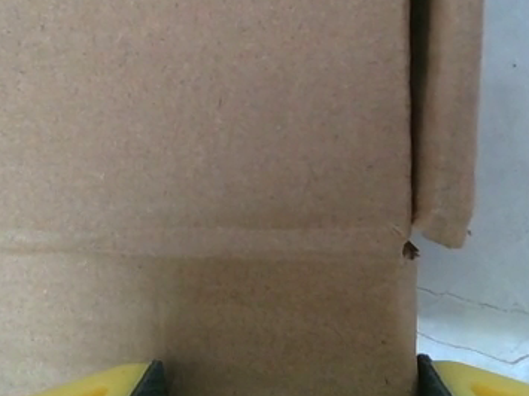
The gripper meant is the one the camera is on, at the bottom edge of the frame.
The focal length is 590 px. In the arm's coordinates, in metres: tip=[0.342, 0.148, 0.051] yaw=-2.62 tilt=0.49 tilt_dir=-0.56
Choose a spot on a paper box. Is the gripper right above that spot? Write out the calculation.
Paper box: pixel (257, 337)
Going straight down, the gripper lands at: (292, 387)
Gap right in the image ≈ -0.006 m
Gap up in the image ≈ 0.008 m
Image right, in the arm's axes = (cos(yaw), sin(yaw)) = (cos(-2.62), sin(-2.62)) = (-0.867, -0.498)
Image up, in the arm's axes = (-sin(yaw), cos(yaw)) = (0.498, -0.867)
Move = gap right × image right + gap up × image up = -0.006 × (-0.867, -0.498) + 0.008 × (0.498, -0.867) = (0.009, -0.004) m
Target = tip + move = (0.342, 0.148) + (0.009, -0.004) = (0.351, 0.144) m
Length of the move = √(0.009² + (-0.004)²) = 0.010 m
Lined up (within 0.02 m)? 0.010 < 0.02, so yes
